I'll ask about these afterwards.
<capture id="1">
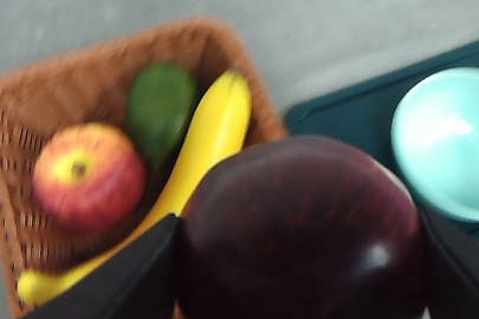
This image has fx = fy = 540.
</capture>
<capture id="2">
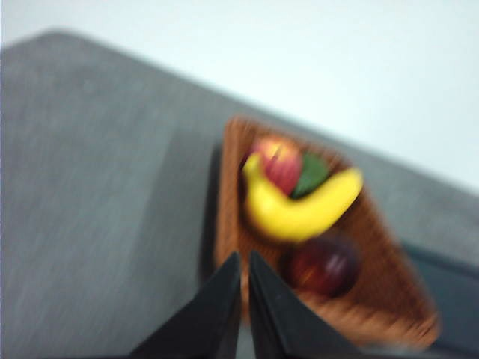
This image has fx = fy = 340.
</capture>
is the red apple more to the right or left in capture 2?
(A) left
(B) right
(B) right
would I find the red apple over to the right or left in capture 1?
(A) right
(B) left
(B) left
